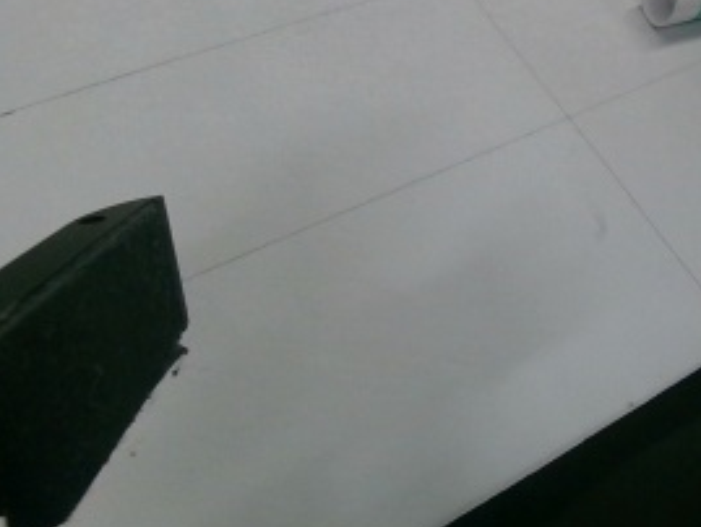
What's the distance to the spot at pixel (639, 395) from the camera position?
Answer:
17.6 centimetres
What's the distance to the spot at pixel (277, 431) from the camera position?
Answer:
17.4 centimetres
What's the distance to the spot at pixel (499, 379) from the camera position?
Answer:
17.9 centimetres
